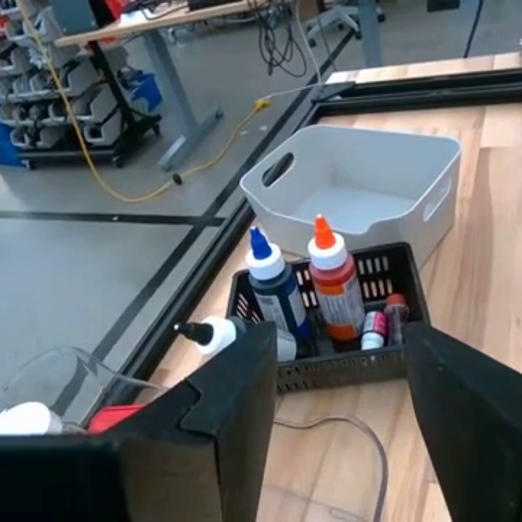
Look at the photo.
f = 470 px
Quick check: width of the blue-capped bottle at column 273, row 280?
A) 1 cm
B) 2 cm
C) 3 cm
C
Would you mind estimating how wide the orange-capped bottle at column 334, row 276 is?
A) 5 cm
B) 3 cm
B
The blue-capped bottle at column 273, row 280 or the white cap at column 28, row 419, farther from camera?
A) the blue-capped bottle
B) the white cap
A
Between the white cap at column 28, row 419 and the blue-capped bottle at column 273, row 280, what's the distance?
A) 26 cm
B) 54 cm
C) 38 cm
D) 18 cm
D
How far into the scene is the orange-capped bottle at column 334, row 276, counting from the camera?
A) 20 cm
B) 62 cm
C) 35 cm
C
